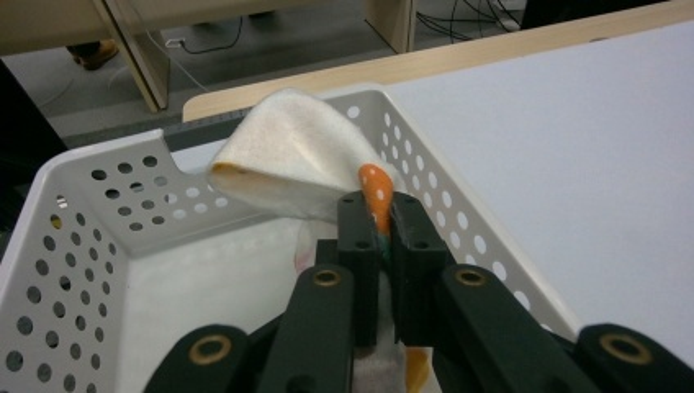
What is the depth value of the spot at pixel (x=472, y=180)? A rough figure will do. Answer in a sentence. I'd estimate 29 centimeters.
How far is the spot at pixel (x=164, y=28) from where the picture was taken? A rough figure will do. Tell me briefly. Estimated at 142 centimeters.
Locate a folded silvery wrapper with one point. There isn't a folded silvery wrapper in this view.
